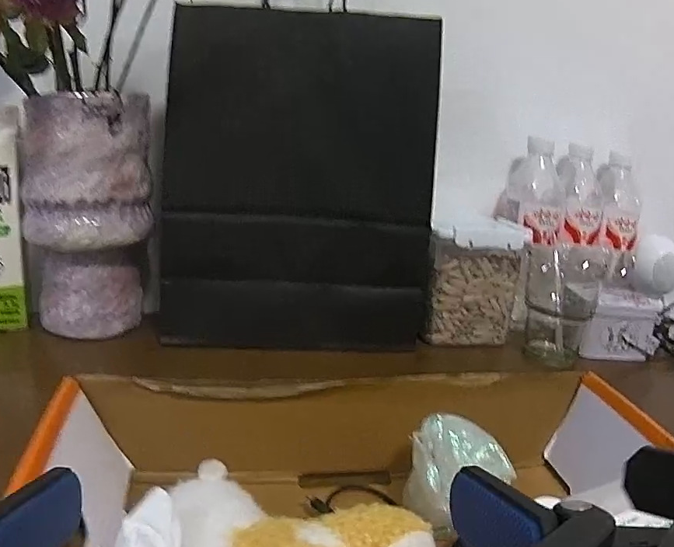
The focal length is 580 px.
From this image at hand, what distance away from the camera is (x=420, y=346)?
1.933 ft

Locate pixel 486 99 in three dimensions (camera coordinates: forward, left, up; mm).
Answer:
(646, -177, 205)

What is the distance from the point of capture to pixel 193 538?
0.705 ft

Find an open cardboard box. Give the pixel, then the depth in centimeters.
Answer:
(334, 423), 33.6 centimeters

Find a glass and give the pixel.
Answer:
(556, 305)

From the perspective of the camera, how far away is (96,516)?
248mm

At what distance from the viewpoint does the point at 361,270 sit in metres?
0.554

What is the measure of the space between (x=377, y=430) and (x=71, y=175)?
350mm

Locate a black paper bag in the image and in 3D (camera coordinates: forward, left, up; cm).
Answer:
[299, 181], at (53.0, 3.3, 8.5)

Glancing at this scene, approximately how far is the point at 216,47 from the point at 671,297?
683mm

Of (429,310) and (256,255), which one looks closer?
(256,255)

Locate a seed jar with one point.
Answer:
(474, 294)

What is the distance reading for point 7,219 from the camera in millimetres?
511

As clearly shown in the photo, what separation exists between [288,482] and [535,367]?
0.326 metres

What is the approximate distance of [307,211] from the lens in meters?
0.537

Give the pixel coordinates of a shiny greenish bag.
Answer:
(459, 454)

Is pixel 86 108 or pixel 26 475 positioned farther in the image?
pixel 86 108

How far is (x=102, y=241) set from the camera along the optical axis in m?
0.503

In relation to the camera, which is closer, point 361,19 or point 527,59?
point 361,19

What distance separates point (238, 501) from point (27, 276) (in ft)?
1.426

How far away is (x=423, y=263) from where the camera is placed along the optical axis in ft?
1.836

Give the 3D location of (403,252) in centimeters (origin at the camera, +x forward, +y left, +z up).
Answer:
(55.4, -6.4, 2.1)
